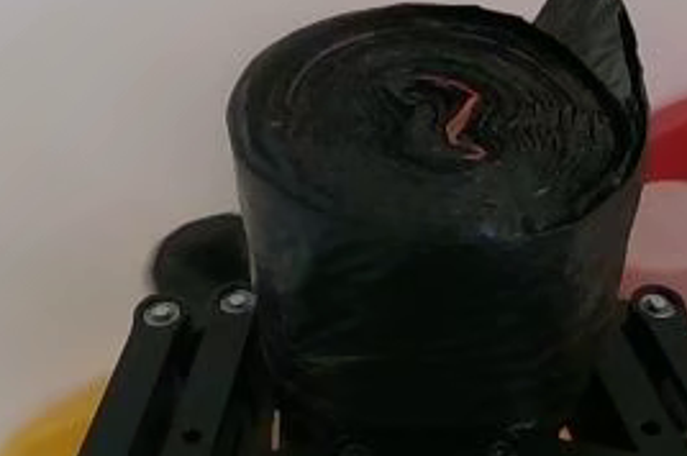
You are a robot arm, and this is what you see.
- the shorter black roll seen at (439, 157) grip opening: 4.8 cm
